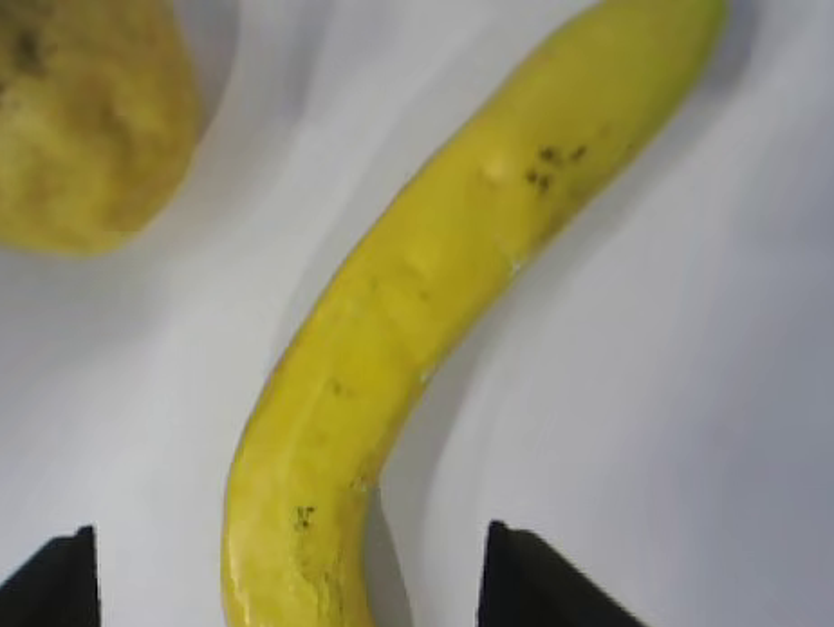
> Which direction, left or right, is a sideways-moving arm going if it passes over the yellow banana at 603,82 before the yellow pear at 46,116?
left
> Taking x as the pixel column, increasing rightward, which object would argmin over x return: the yellow banana at 603,82 or the yellow pear at 46,116?
the yellow pear
